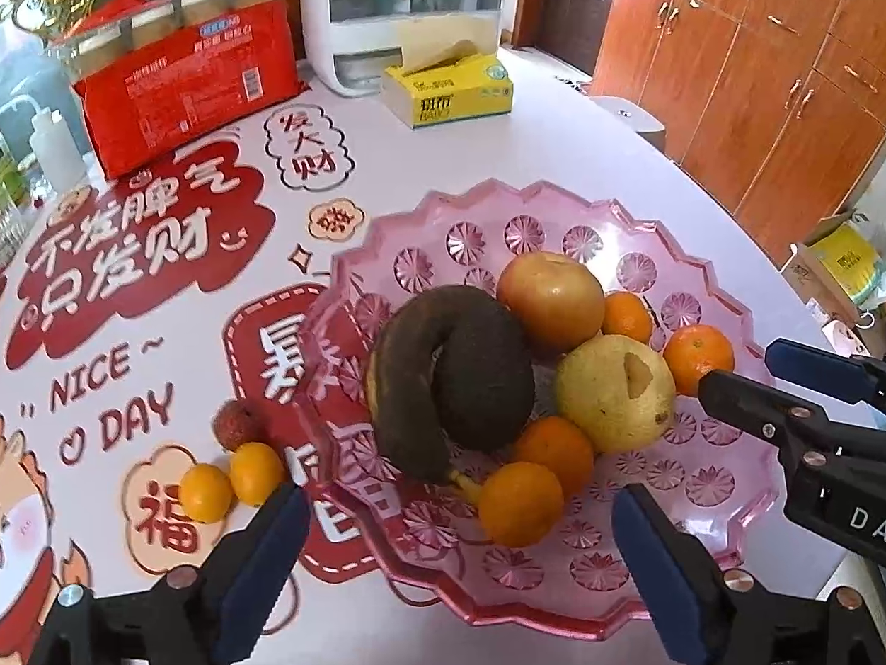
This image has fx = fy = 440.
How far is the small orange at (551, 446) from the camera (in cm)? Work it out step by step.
Real size ≈ 4.3 cm
Edge pixels: (526, 426), (590, 477)
Apparent size = sqrt((590 - 526)^2 + (477 - 426)^2) = 82 px
Depth = focal length * real size / apparent size = 440 * 4.3 / 82 = 23.1 cm
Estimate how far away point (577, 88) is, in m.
1.974
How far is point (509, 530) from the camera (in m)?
0.184
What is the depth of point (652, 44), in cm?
138.7
